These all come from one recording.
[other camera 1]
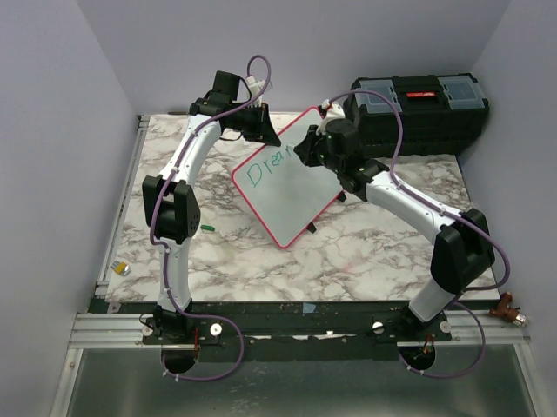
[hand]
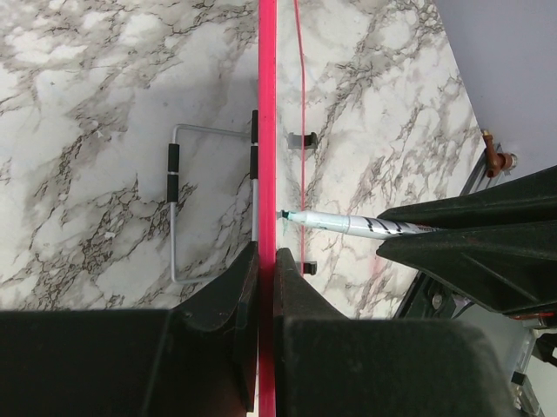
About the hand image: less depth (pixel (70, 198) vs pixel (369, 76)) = pixel (70, 198)
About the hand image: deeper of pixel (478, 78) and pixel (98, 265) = pixel (478, 78)
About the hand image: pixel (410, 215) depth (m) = 0.16
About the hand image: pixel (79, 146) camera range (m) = 0.28
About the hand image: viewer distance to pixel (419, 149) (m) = 0.58
